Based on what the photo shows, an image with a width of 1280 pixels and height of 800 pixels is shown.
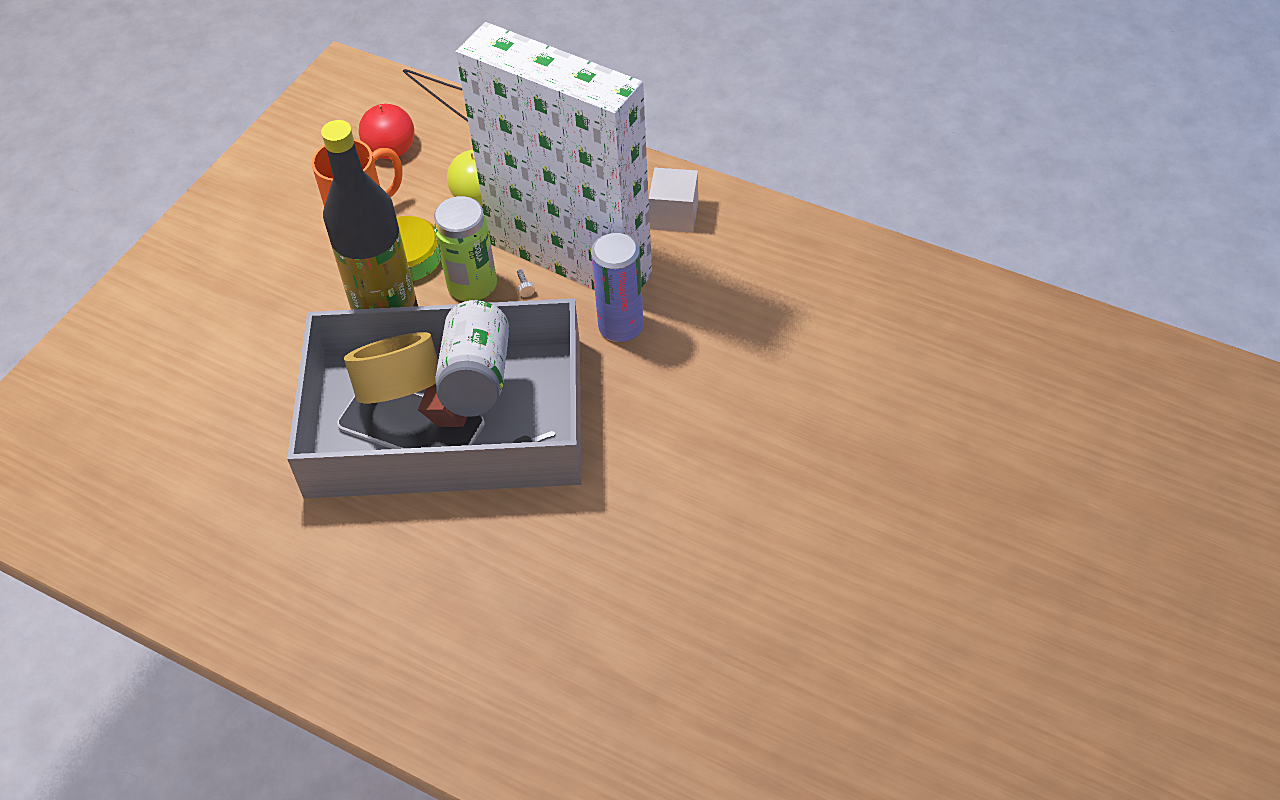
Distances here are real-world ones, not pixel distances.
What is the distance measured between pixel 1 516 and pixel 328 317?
0.408m

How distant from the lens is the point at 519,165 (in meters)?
1.620

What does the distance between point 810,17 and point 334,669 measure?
236.5 centimetres

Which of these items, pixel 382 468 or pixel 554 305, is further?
pixel 554 305

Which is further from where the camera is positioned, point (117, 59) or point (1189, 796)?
point (117, 59)

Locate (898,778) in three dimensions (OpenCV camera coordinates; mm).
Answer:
(240, 352, 1345)

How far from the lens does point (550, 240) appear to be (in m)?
1.695

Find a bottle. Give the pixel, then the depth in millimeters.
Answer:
(363,229), 1531 millimeters

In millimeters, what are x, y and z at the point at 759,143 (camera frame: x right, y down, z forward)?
(258, -554, 3127)

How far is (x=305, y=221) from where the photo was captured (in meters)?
1.808

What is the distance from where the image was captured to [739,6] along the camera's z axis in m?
3.408

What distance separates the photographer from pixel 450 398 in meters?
1.502

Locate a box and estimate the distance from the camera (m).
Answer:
(555,151), 1.566 m

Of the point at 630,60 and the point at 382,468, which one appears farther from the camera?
the point at 630,60

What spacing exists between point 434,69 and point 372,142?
1.553m

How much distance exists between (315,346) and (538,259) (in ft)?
0.948

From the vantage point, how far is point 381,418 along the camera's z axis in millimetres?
1605

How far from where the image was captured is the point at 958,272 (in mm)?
1716

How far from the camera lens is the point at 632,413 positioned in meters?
1.610
